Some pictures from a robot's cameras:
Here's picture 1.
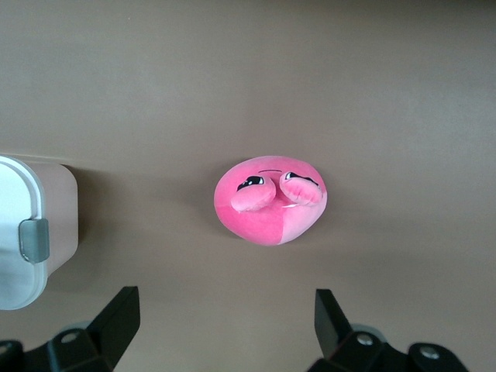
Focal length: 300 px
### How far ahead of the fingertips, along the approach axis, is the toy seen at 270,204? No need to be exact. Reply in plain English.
0.25 m ahead.

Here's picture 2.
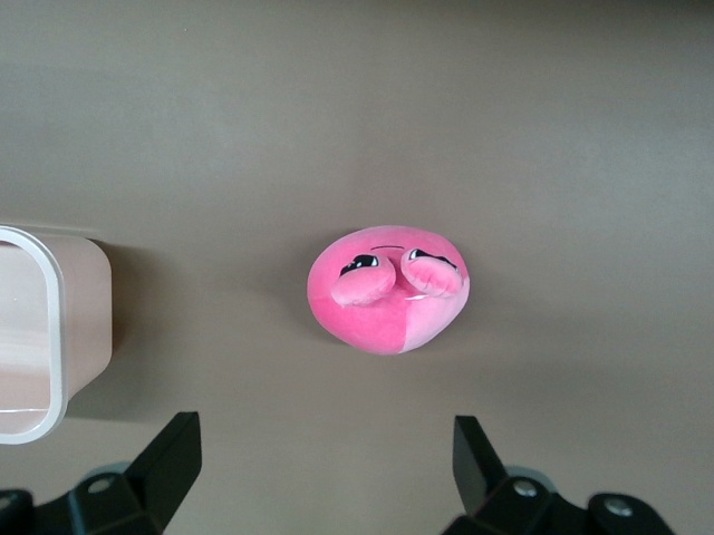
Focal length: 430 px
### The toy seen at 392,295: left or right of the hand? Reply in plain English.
For the toy seen at 392,295, it's right.

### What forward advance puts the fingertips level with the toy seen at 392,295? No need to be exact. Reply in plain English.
Roughly 0.26 m.

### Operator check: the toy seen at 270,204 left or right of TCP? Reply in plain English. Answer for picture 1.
Pretty sure it's right.

